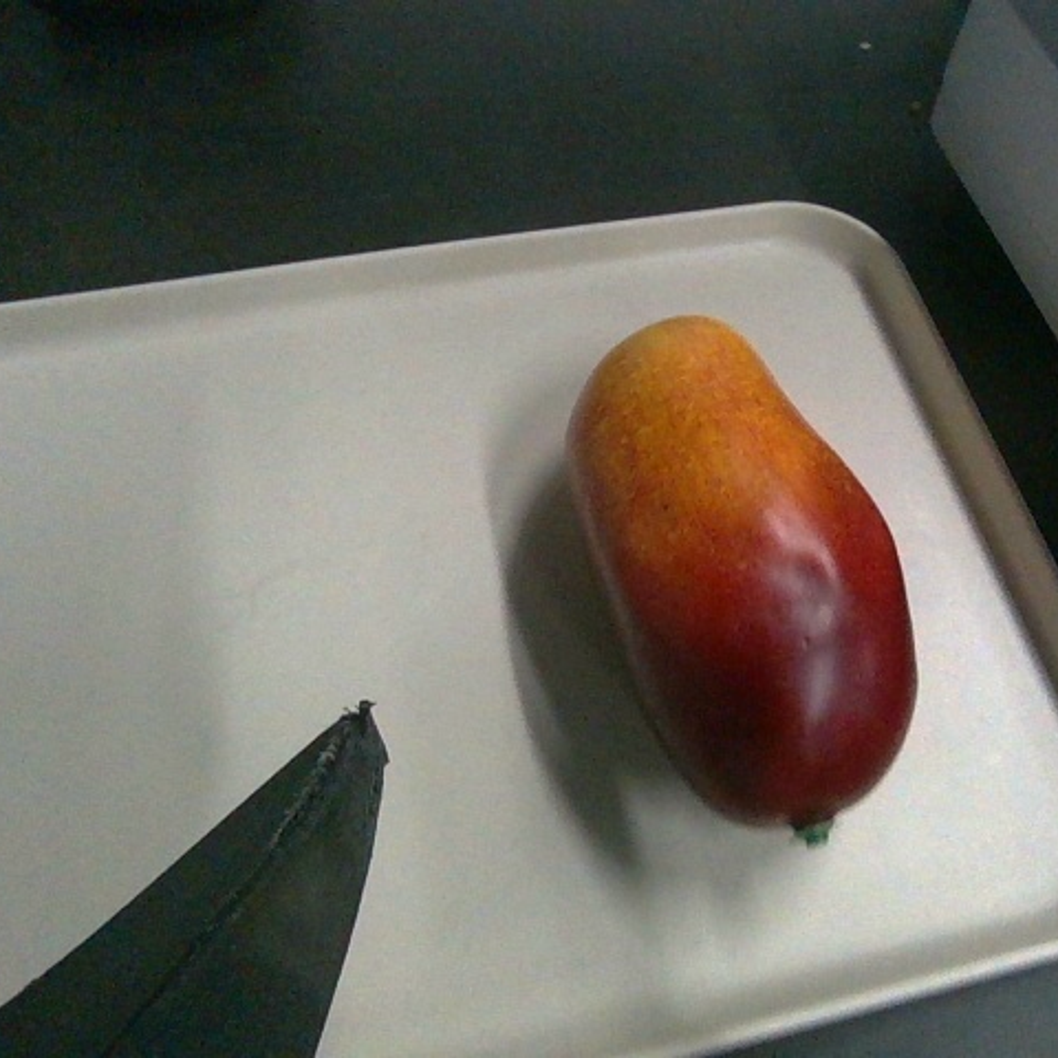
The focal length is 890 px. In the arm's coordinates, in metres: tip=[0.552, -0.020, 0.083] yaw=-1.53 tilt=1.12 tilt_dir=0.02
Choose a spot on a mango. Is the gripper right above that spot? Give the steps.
Mango: at (739, 565)
Where the gripper would land: (698, 921)
Gap right in the picture ≈ 0.006 m
Gap up in the picture ≈ 0.049 m
Picture right, in the arm's axes = (cos(yaw), sin(yaw)) = (cos(-1.53), sin(-1.53)) = (0.041, -0.999)
Picture up, in the arm's axes = (-sin(yaw), cos(yaw)) = (0.999, 0.041)
Move = gap right * picture right + gap up * picture up = 0.006 * (0.041, -0.999) + 0.049 * (0.999, 0.041) = (0.049, -0.004) m
Goal = tip + move = (0.552, -0.020) + (0.049, -0.004) = (0.601, -0.024) m
Distance to move = sqrt(0.049^2 + (-0.004)^2) = 0.049 m
Lined up (within 0.02 m)? 0.049 >= 0.02, so no
